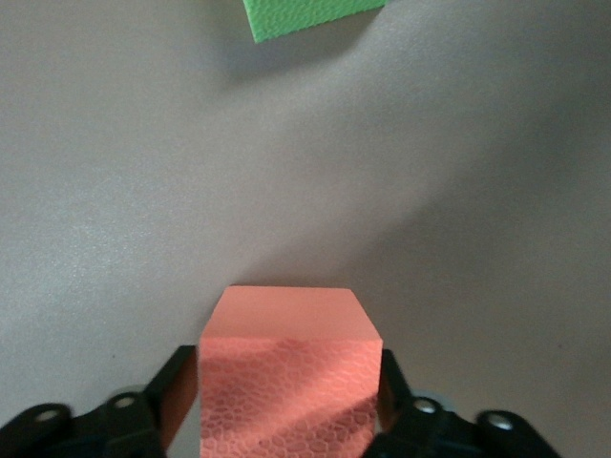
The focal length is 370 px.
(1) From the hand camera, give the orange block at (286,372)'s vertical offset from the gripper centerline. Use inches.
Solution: 0.9 up
